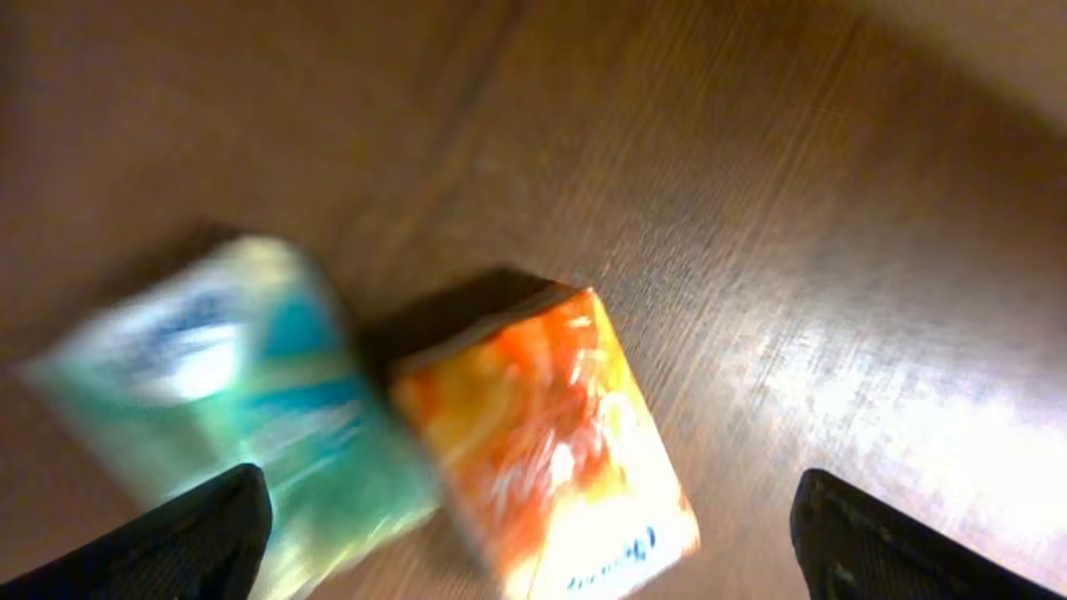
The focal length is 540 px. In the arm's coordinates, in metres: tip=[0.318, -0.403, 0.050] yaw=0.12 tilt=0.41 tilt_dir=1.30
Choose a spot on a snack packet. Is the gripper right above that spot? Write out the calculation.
Snack packet: pixel (520, 400)
Spot straight below the gripper: (507, 442)
Error right in the picture ≈ 0.003 m
Error up in the picture ≈ 0.010 m
Picture right, in the arm's axes = (cos(yaw), sin(yaw)) = (cos(0.12), sin(0.12)) = (0.993, 0.120)
Picture up, in the arm's axes = (-sin(yaw), cos(yaw)) = (-0.120, 0.993)
Move = error right × picture right + error up × picture up = 0.003 × (0.993, 0.120) + 0.010 × (-0.120, 0.993) = (0.002, 0.010) m
Target = tip + move = (0.318, -0.403) + (0.002, 0.010) = (0.320, -0.393) m
Length of the move = √(0.002² + 0.010²) = 0.010 m
Lined up (within 0.02 m)? 0.010 < 0.02, so yes
